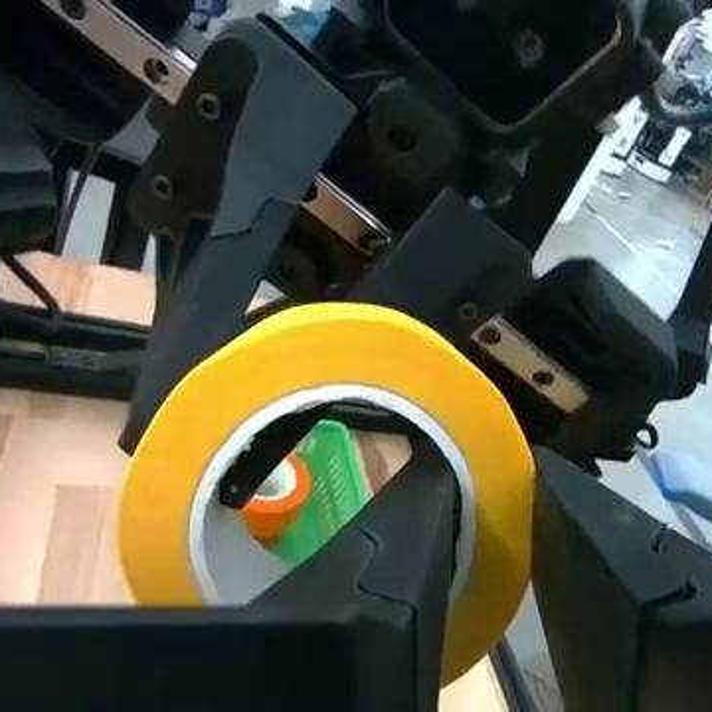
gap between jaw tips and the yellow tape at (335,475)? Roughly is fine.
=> 34 centimeters
